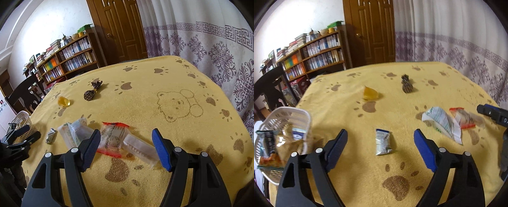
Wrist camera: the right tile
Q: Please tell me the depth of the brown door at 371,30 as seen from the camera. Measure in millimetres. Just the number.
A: 1283
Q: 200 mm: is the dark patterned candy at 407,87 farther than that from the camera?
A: yes
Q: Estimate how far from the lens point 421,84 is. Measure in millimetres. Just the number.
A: 318
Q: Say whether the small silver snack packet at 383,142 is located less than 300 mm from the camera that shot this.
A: yes
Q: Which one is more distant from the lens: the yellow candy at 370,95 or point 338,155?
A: yellow candy at 370,95
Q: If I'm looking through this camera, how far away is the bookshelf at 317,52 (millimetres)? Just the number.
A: 1225
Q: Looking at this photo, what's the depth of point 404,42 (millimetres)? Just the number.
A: 1155
